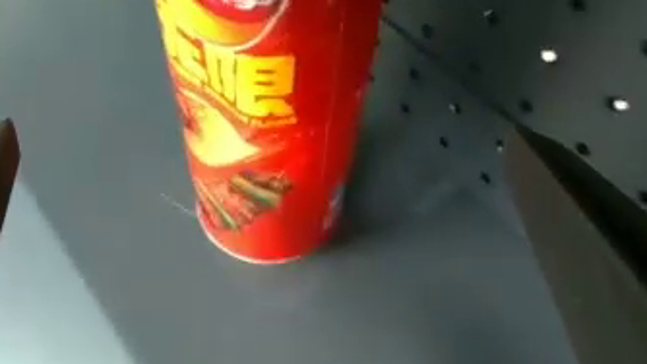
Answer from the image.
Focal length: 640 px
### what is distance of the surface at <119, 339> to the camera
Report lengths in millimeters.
272 millimeters, roughly.

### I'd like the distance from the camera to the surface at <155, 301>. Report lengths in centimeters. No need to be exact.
It's about 28 centimeters away.

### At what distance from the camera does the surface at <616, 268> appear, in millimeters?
Maybe 96 millimeters.

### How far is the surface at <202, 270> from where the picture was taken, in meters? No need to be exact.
That's 0.29 meters.

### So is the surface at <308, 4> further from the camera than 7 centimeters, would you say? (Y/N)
Y

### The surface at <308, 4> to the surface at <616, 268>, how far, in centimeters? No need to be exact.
Roughly 9 centimeters in a straight line.

